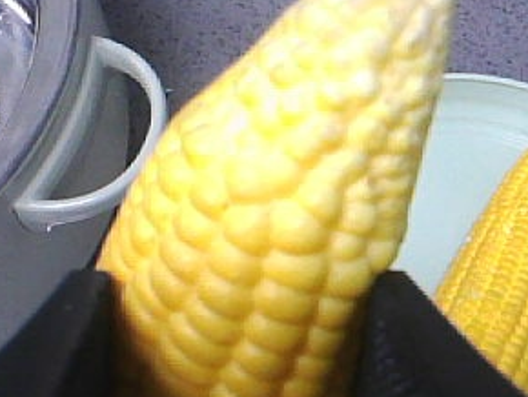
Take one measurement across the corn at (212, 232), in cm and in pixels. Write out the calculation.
Real size: about 3.3 cm
Edges: (122, 206), (372, 280)
Apparent size = sqrt((372 - 122)^2 + (280 - 206)^2) = 261 px
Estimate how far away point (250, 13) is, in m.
0.481
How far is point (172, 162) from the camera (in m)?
0.110
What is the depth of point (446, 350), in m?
0.094
